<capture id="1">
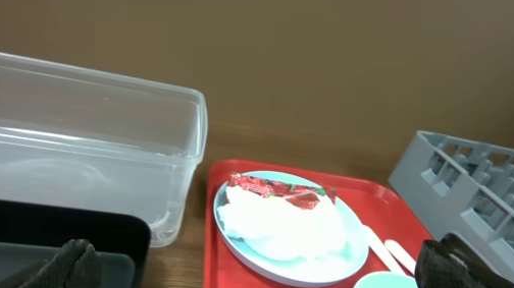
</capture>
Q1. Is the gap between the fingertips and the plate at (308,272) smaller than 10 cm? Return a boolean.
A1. false

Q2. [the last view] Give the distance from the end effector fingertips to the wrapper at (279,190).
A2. about 31.7 cm

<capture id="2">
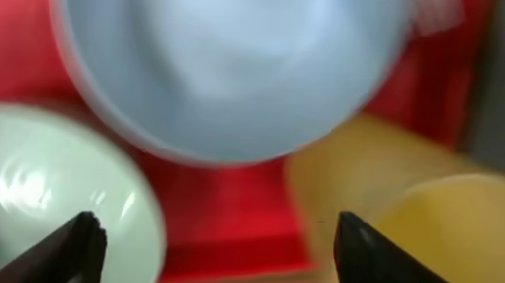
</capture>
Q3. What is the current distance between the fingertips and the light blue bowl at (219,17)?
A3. about 10.2 cm

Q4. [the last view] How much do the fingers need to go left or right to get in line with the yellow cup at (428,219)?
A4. right by 8.5 cm

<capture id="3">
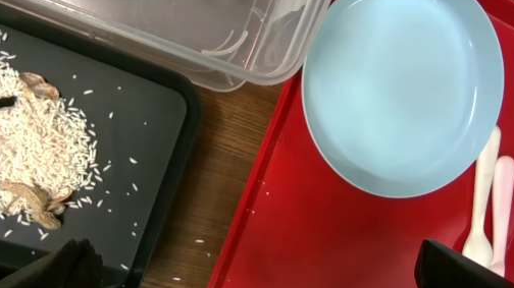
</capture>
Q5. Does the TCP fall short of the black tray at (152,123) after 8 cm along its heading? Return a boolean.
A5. true

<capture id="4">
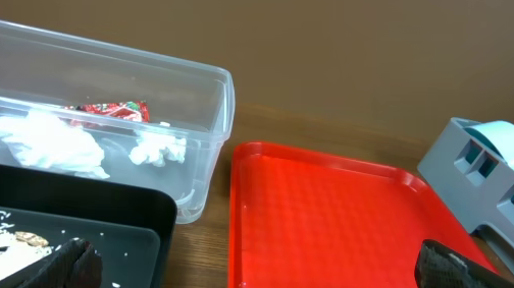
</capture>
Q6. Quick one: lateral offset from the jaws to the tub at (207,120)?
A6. left by 7.3 cm

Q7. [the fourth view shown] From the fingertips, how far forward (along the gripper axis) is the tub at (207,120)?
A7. about 36.3 cm

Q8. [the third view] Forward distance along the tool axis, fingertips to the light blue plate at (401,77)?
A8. about 21.1 cm

